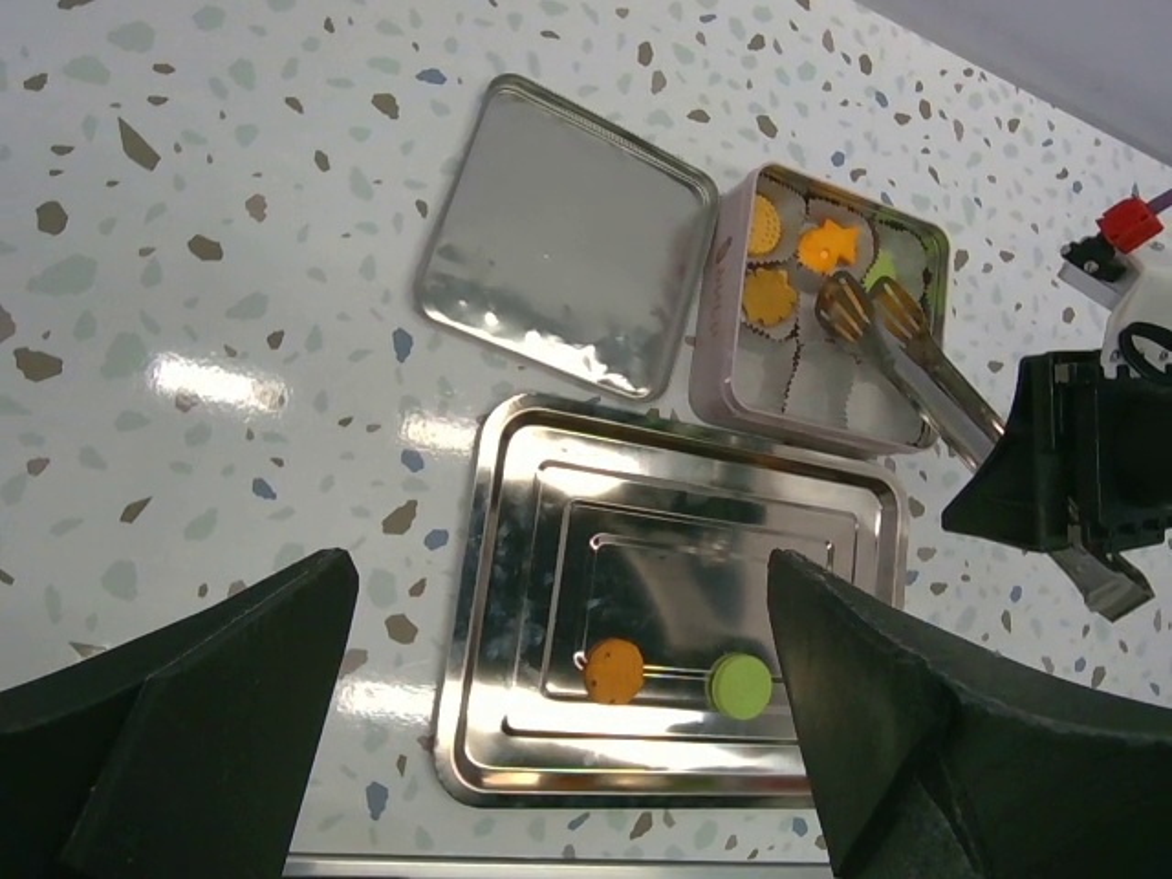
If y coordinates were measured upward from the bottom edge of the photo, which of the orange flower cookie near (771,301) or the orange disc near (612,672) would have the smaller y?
The orange disc
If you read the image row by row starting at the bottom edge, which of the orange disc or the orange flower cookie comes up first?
The orange disc
